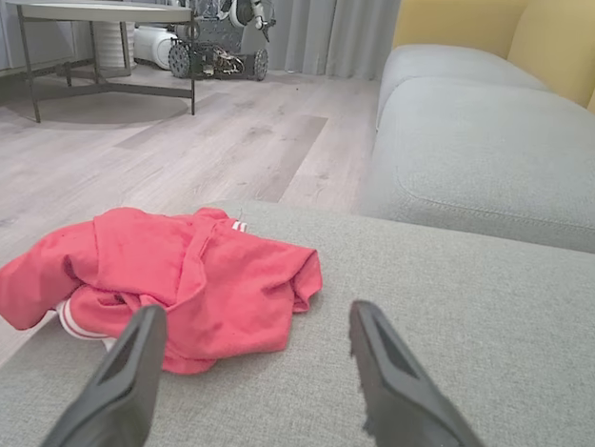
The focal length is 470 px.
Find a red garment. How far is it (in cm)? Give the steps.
Location: (230, 281)
Edge pixels: (34, 246), (290, 317)
Size in pixels = √((290 - 34)² + (317 - 246)²) = 266 px
True size ≈ 17.6 cm
Distance from the camera = focal length · true size / size in pixels = 470 · 17.6 / 266 = 31.1 cm
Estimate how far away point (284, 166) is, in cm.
173.5
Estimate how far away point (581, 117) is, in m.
1.105
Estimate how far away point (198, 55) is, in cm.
309.4
